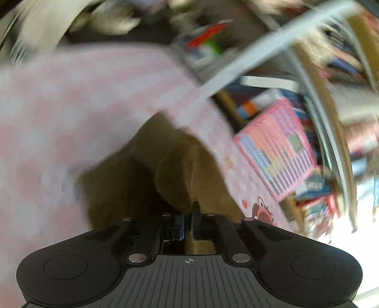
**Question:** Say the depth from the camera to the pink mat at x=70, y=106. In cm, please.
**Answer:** Estimated at 16.6 centimeters.

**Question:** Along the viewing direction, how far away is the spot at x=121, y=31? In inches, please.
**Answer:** It's 9.4 inches away.

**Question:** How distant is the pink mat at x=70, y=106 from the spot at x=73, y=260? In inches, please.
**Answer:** 7.2 inches

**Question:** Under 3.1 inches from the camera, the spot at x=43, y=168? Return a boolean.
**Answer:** false

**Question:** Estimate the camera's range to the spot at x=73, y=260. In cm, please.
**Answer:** Around 4.9 centimeters.

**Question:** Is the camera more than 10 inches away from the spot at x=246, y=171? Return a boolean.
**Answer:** true

